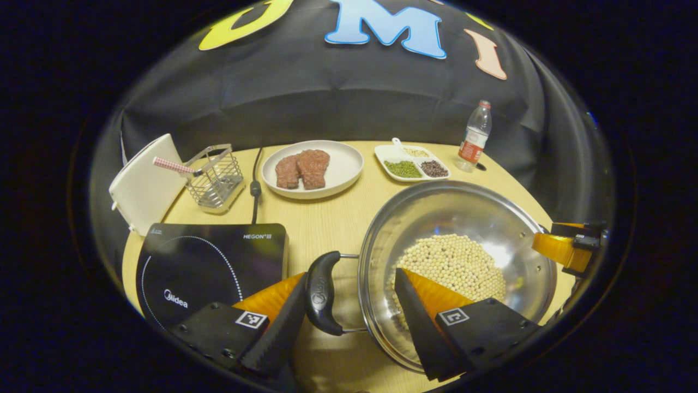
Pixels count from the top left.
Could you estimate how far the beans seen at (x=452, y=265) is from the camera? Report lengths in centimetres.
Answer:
Roughly 18.2 centimeters
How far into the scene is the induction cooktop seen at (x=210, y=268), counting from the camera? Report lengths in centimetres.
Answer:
Roughly 13.2 centimeters
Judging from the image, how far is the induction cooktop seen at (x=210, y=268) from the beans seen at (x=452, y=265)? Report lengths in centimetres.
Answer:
Roughly 29.0 centimeters
